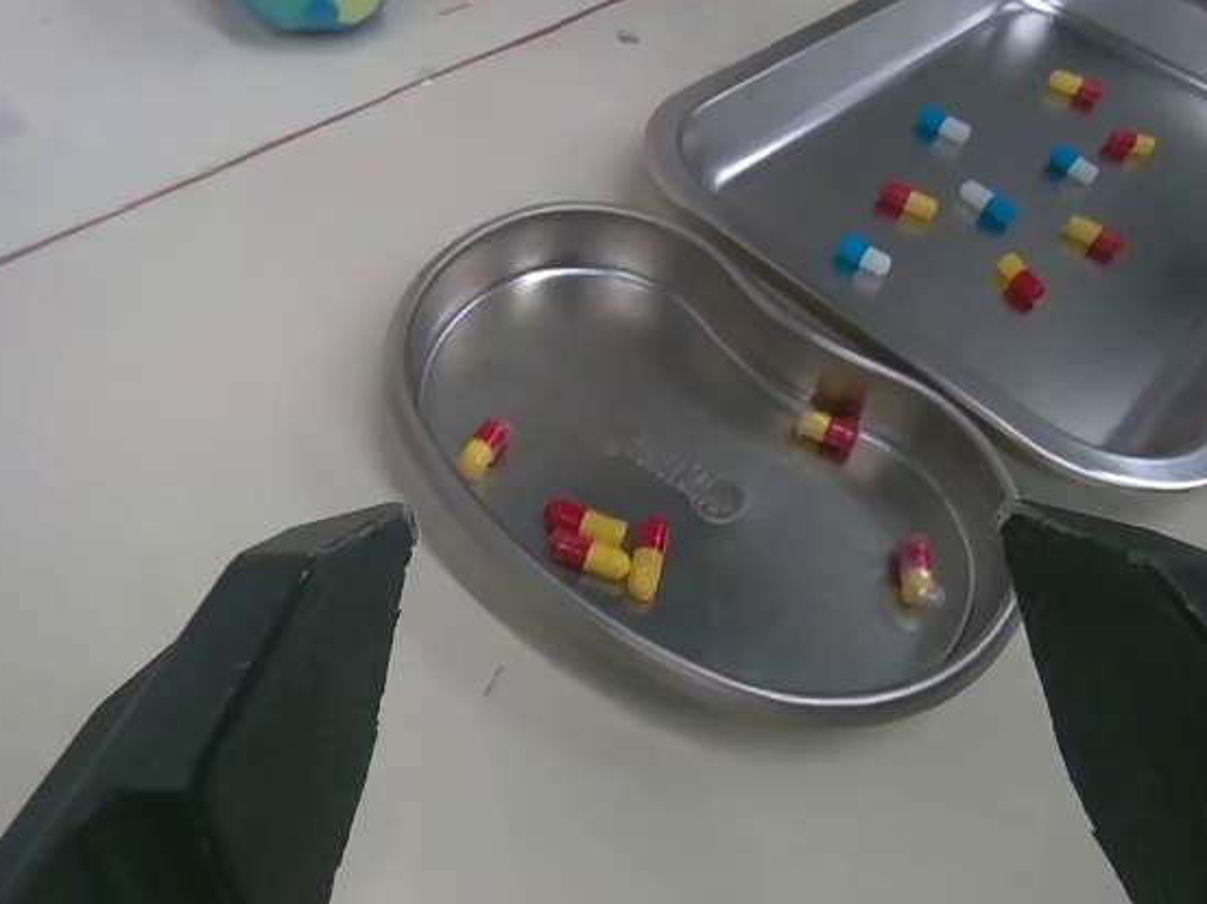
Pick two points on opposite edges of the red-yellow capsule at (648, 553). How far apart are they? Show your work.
Actual span: about 2.2 cm
Opposite edges: (640, 601), (655, 517)
Span in the image = sqrt((655 - 640)^2 + (601 - 517)^2) = 85 px
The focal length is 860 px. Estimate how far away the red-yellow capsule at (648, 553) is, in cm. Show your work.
Depth = focal length * actual span / span in the image = 860 * 2.2 / 85 = 22.3 cm
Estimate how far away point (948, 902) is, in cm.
17.4
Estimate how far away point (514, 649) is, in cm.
19.7
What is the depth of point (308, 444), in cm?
22.3
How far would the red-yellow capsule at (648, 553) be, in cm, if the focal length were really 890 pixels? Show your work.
Depth = focal length * actual span / span in the image = 890 * 2.2 / 85 = 23.0 cm
